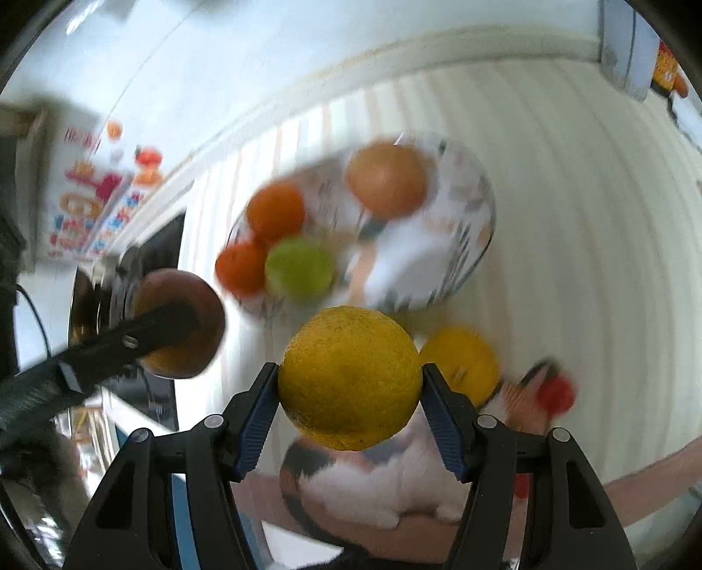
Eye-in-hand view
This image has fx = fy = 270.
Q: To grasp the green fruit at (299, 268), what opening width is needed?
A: 58 mm
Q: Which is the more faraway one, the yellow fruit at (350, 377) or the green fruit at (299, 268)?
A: the green fruit
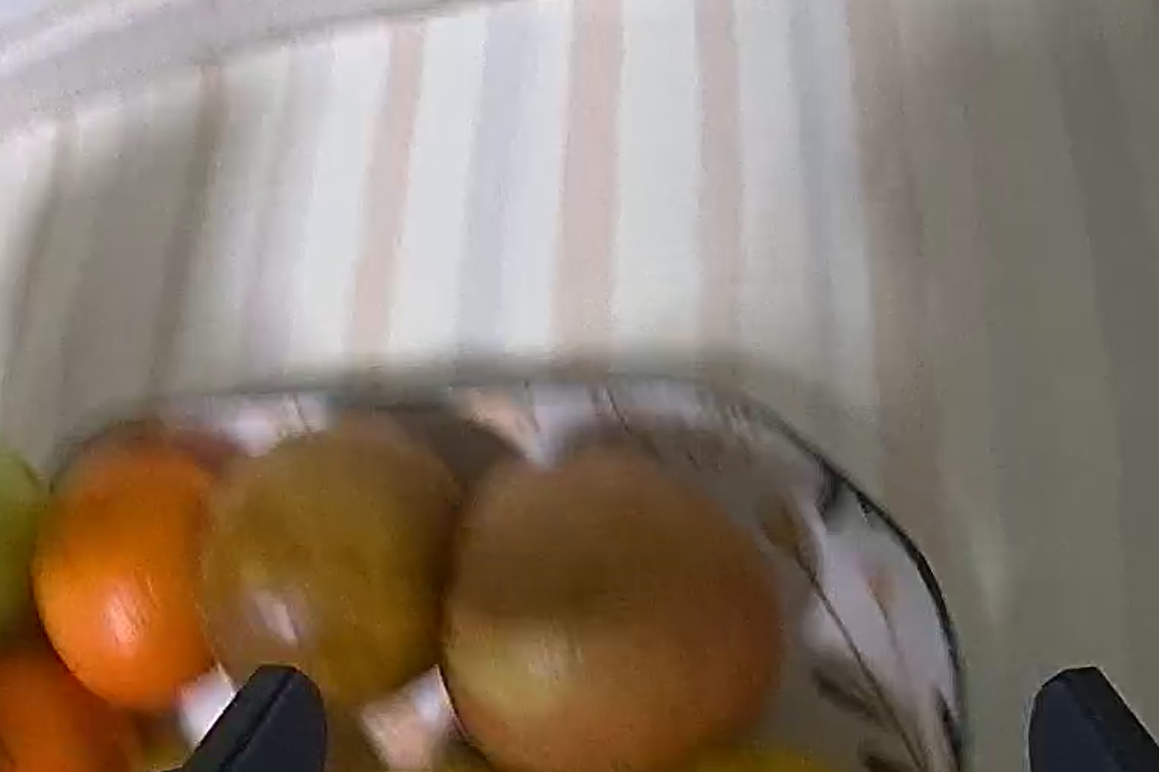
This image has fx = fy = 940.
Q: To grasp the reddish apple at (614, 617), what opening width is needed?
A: 64 mm
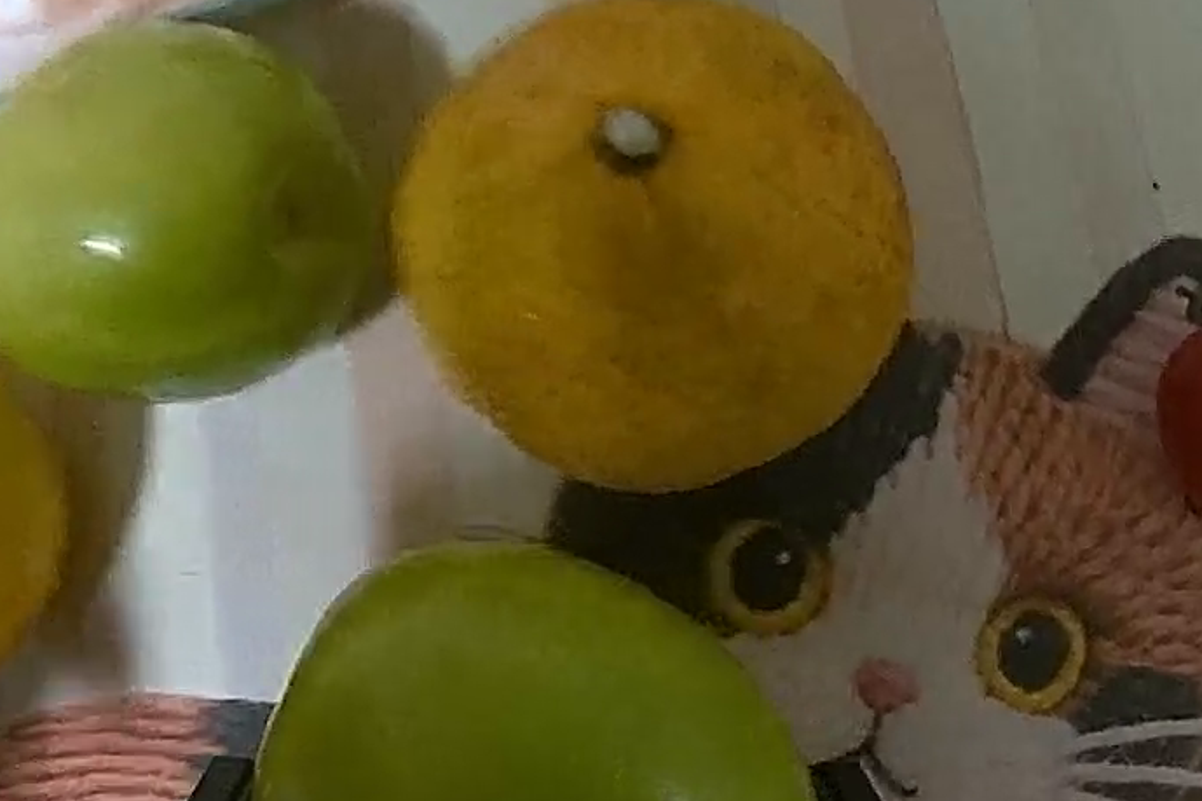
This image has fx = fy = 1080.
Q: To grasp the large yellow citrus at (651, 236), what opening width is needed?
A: 55 mm
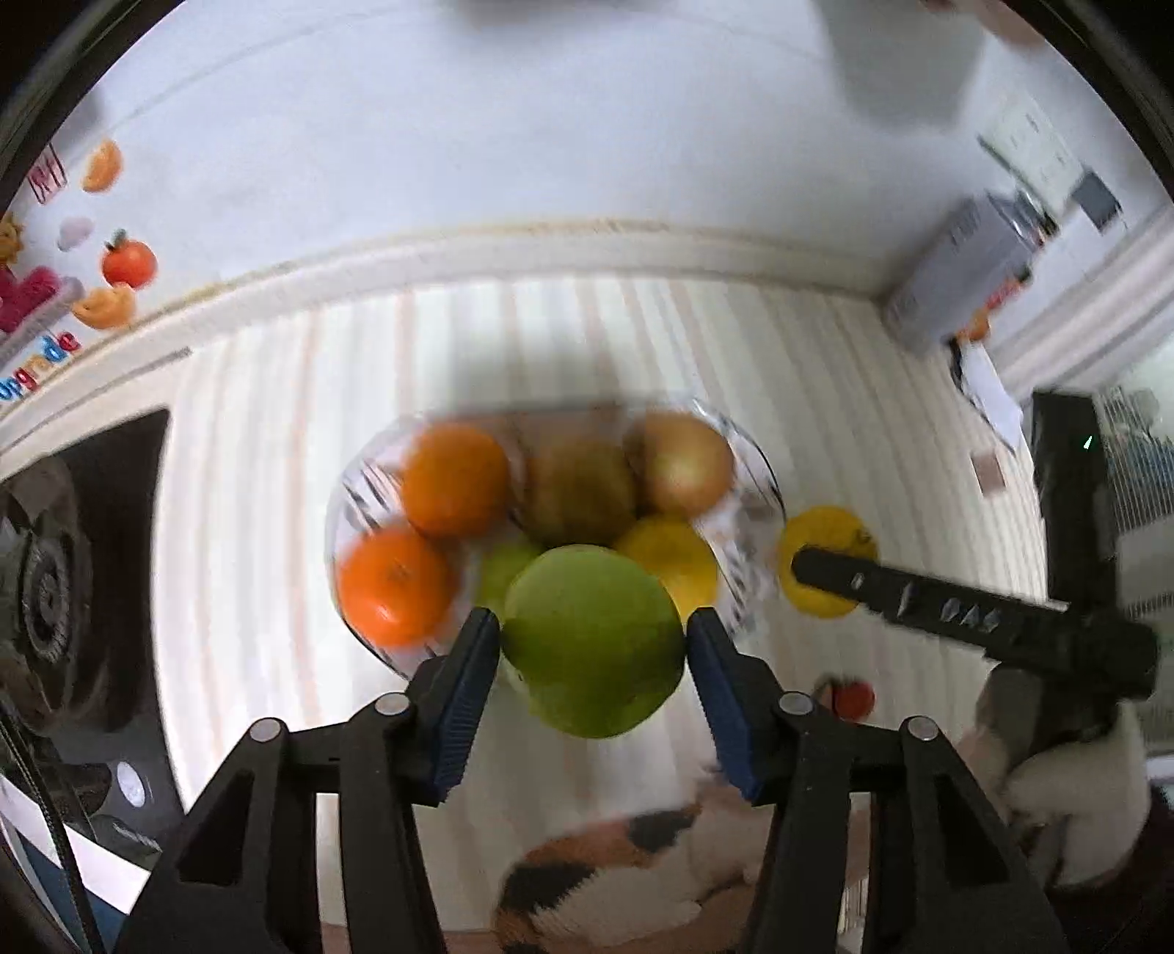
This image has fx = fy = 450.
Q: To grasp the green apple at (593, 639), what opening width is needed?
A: 43 mm
